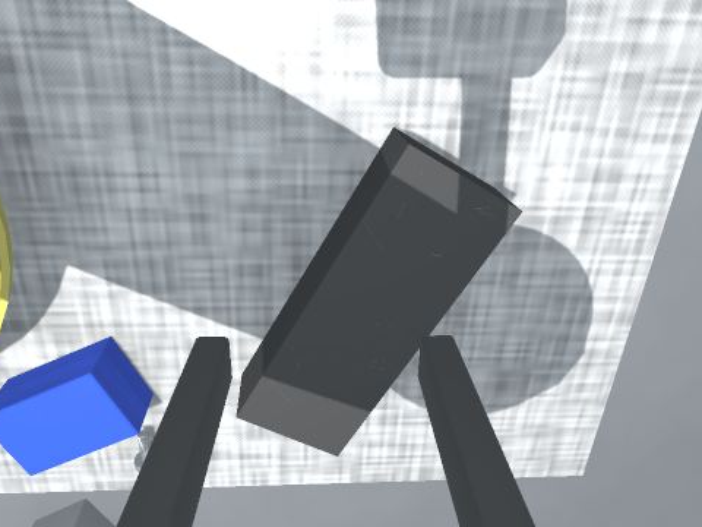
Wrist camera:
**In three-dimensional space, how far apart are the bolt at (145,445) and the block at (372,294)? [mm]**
That's roughly 155 mm.

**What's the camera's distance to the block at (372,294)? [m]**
Close to 0.224 m.

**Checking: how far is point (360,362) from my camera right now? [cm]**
Looks like 23.9 cm.

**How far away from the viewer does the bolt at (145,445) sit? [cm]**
About 27.7 cm.

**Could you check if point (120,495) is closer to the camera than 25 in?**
Yes.

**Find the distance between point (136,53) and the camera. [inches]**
8.0 in, roughly.

